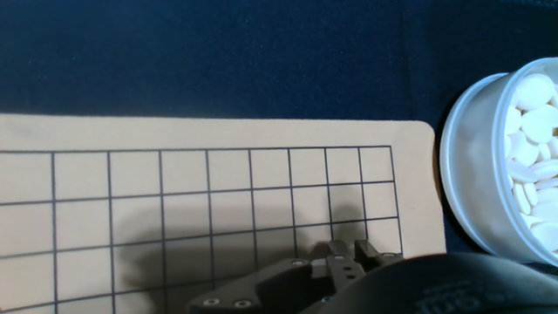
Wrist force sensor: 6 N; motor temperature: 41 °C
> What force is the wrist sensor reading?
The wrist force sensor reads 6 N.
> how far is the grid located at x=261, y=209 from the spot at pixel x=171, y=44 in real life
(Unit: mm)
102 mm
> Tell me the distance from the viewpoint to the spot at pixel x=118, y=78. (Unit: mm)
200 mm
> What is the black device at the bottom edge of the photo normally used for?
It is a gripper, normally used for grasping and moving objects.
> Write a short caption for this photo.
Gripper above a Go board
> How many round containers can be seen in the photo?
There is one round container in view.
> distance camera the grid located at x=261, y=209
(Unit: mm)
218 mm
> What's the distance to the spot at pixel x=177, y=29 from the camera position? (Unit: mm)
214 mm
